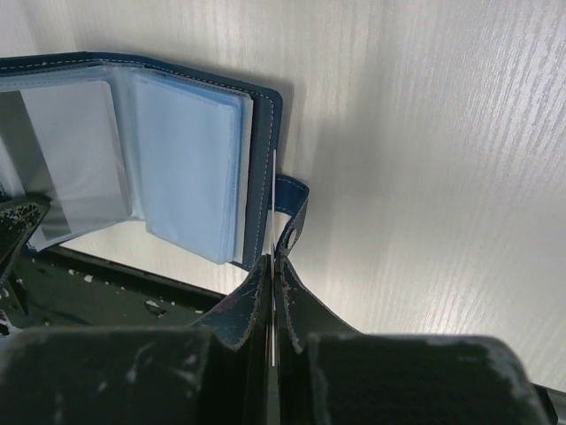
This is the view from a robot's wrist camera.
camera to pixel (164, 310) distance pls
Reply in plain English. It's about 10.6 inches away.
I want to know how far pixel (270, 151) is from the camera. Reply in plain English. Depth: 6.2 inches.
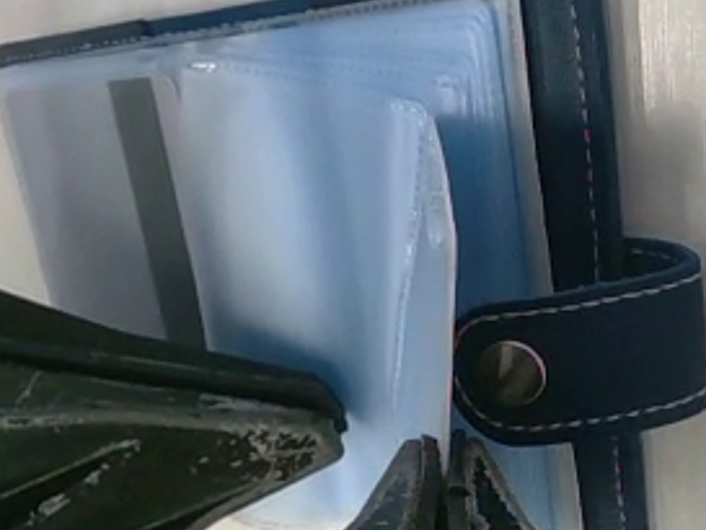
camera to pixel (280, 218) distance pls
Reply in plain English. It's about 7.5 inches away.
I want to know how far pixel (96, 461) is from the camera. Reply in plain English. Depth: 7.3 inches.
